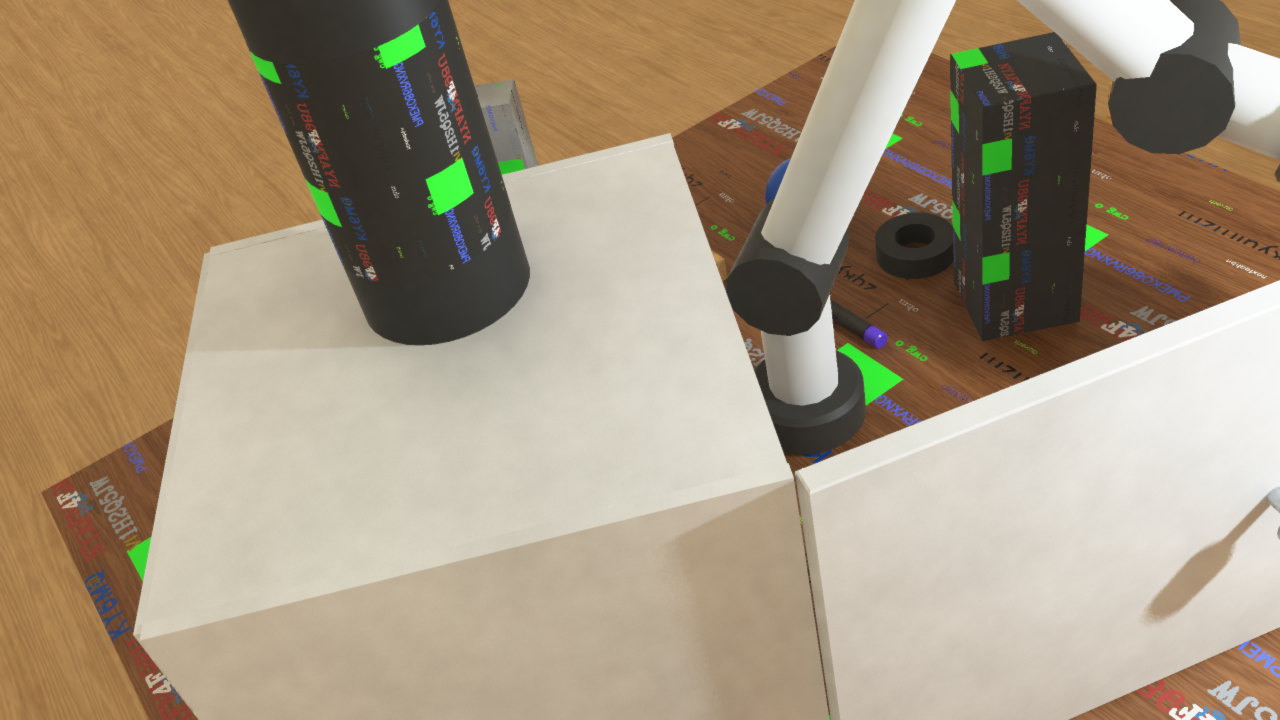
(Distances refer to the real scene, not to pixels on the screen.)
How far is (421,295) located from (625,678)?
0.202 meters

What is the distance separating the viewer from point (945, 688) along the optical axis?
0.613 m

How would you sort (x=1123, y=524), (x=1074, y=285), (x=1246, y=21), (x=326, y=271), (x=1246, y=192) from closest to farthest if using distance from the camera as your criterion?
(x=1123, y=524)
(x=326, y=271)
(x=1074, y=285)
(x=1246, y=192)
(x=1246, y=21)

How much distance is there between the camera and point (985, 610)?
22.94 inches

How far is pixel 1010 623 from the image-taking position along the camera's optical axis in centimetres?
59.7

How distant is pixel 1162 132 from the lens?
67.6 cm

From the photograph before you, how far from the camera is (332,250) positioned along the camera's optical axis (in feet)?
2.230

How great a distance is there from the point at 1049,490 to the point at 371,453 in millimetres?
301

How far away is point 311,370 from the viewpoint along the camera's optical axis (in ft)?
1.983

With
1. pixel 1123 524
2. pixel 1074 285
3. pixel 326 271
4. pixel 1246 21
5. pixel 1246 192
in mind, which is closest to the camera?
pixel 1123 524

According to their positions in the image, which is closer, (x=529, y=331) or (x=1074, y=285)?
(x=529, y=331)

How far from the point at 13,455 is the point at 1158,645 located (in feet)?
6.468

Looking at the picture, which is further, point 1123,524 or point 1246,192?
point 1246,192

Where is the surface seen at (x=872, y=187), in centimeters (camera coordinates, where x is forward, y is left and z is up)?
(107.8, -20.4, 15.1)

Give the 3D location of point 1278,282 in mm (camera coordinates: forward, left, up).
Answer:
(527, -274, 33)

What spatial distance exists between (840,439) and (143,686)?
496mm

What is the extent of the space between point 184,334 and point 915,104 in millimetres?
1573

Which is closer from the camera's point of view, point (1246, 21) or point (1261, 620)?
point (1261, 620)

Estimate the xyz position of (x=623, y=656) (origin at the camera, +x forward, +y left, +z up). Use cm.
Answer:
(55.3, 0.7, -13.3)

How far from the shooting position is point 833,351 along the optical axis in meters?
0.834

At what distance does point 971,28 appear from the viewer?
8.422ft

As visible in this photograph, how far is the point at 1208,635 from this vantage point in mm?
672

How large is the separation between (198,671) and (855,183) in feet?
1.424
